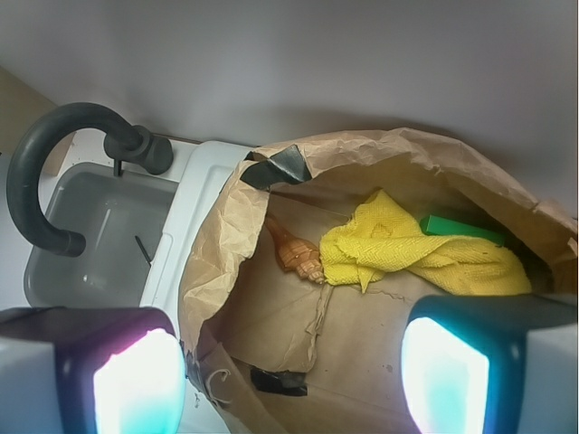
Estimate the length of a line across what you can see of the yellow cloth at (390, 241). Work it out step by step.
True size ≈ 13.7 cm
Edge pixels: (320, 239), (498, 245)
Apparent size = √((498 - 320)² + (245 - 239)²) = 178 px
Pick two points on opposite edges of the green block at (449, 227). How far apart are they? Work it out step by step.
True size ≈ 6.2 cm
Edge pixels: (420, 223), (503, 236)
Apparent size = √((503 - 420)² + (236 - 223)²) = 84 px
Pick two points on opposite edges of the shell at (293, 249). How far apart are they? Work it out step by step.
True size ≈ 3.0 cm
Edge pixels: (282, 267), (302, 238)
Apparent size = √((302 - 282)² + (267 - 238)²) = 35 px
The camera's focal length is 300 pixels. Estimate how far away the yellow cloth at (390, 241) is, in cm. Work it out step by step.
Depth = focal length × true size / apparent size = 300 × 13.7 / 178 = 23.1 cm
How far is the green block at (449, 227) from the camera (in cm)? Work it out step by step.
Depth = focal length × true size / apparent size = 300 × 6.2 / 84 = 22.1 cm
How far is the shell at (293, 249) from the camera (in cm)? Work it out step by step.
Depth = focal length × true size / apparent size = 300 × 3.0 / 35 = 25.7 cm
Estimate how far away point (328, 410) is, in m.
0.240
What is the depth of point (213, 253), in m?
0.178
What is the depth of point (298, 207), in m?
0.282
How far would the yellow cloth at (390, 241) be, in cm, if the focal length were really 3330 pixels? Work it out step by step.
Depth = focal length × true size / apparent size = 3330 × 13.7 / 178 = 256.3 cm
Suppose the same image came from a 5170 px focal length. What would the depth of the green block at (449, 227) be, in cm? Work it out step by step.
Depth = focal length × true size / apparent size = 5170 × 6.2 / 84 = 381.6 cm
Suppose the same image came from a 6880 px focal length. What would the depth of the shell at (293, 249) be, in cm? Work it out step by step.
Depth = focal length × true size / apparent size = 6880 × 3.0 / 35 = 589.7 cm
